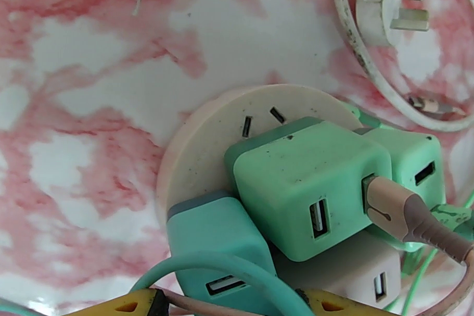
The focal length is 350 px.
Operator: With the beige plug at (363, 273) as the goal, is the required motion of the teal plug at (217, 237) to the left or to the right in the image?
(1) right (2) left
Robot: 1
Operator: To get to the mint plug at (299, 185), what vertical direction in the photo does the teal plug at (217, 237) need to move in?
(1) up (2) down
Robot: 1
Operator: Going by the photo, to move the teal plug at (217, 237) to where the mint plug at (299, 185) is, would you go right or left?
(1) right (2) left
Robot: 1
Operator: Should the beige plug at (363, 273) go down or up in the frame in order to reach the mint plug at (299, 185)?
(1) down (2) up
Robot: 2
